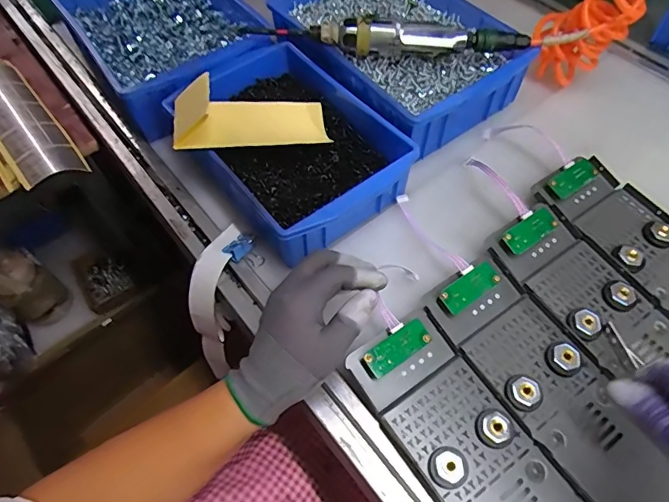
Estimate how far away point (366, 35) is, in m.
0.52
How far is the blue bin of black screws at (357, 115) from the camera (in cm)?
52.0
